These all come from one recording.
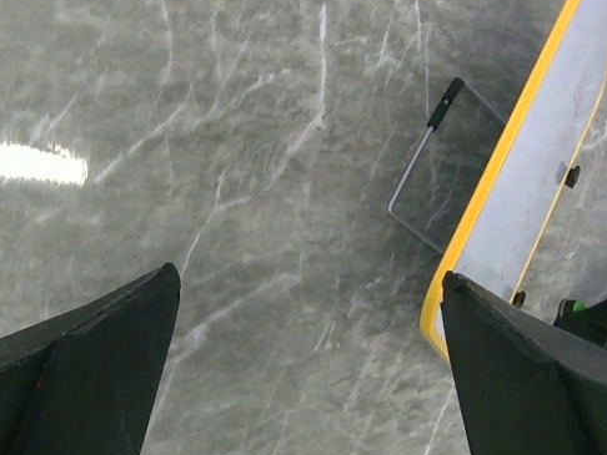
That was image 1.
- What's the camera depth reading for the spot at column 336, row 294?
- Around 16.4 in.
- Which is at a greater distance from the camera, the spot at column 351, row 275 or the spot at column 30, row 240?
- The more distant is the spot at column 351, row 275.
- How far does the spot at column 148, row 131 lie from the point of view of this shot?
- Approximately 13.7 in.
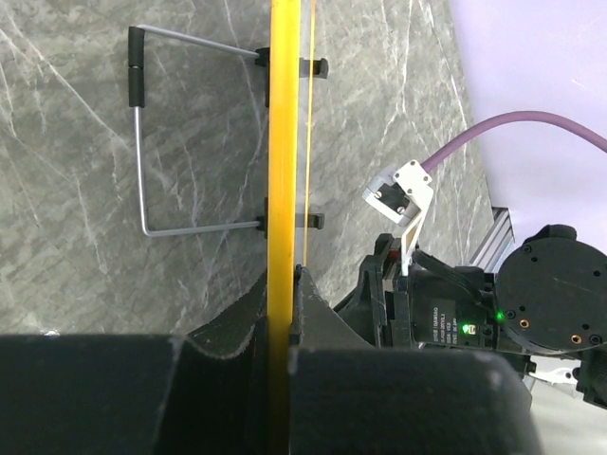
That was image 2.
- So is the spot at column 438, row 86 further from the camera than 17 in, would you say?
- Yes.
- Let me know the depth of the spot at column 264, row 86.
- Somewhere near 13.6 in.
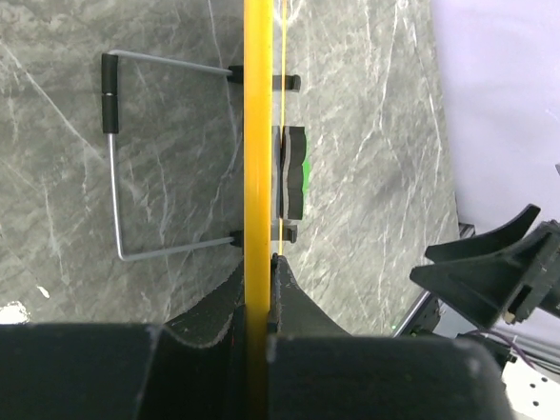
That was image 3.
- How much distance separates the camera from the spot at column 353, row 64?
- The spot at column 353, row 64 sits about 17.5 in away.
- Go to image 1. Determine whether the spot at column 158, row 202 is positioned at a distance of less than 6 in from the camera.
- No.
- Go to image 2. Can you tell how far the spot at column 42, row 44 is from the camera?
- Close to 9.2 in.
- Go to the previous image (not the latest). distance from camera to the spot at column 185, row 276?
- About 12.3 in.
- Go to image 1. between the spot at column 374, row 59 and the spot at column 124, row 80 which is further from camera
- Looks like the spot at column 374, row 59.
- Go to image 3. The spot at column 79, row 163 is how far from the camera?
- Roughly 10.3 in.
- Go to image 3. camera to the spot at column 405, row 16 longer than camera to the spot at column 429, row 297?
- No.
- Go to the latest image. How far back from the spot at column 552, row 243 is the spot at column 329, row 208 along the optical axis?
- Around 6.7 in deeper.
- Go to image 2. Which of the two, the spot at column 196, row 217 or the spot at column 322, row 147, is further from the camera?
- My answer is the spot at column 322, row 147.
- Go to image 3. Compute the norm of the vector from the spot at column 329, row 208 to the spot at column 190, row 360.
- 16.2 in
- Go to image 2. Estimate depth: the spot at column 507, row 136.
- About 25.9 in from the camera.
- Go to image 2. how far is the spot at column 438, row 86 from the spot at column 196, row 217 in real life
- Just about 16.5 in.
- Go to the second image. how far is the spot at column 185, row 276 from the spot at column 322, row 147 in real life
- I get 7.8 in.
